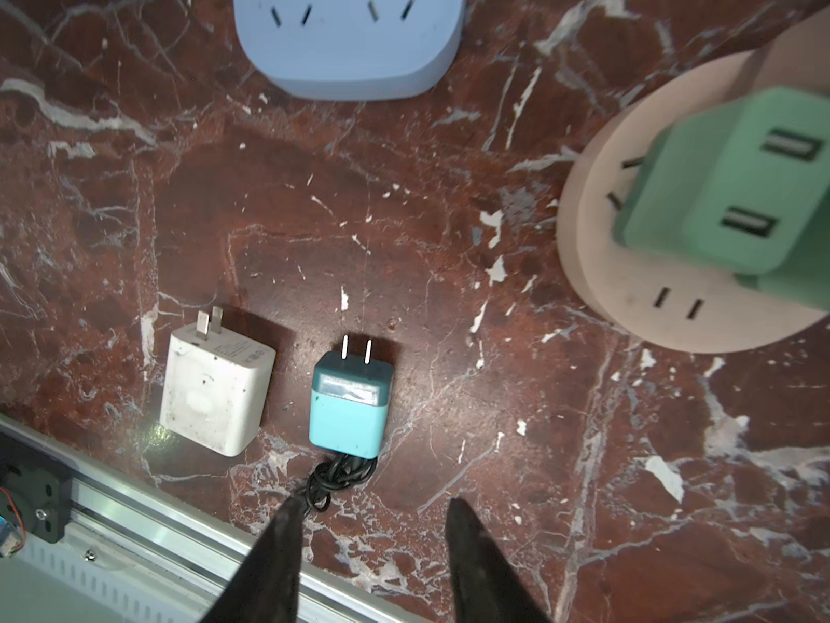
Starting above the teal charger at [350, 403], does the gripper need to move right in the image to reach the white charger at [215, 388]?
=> No.
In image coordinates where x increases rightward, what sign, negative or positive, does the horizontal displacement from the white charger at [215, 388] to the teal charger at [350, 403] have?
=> Positive.
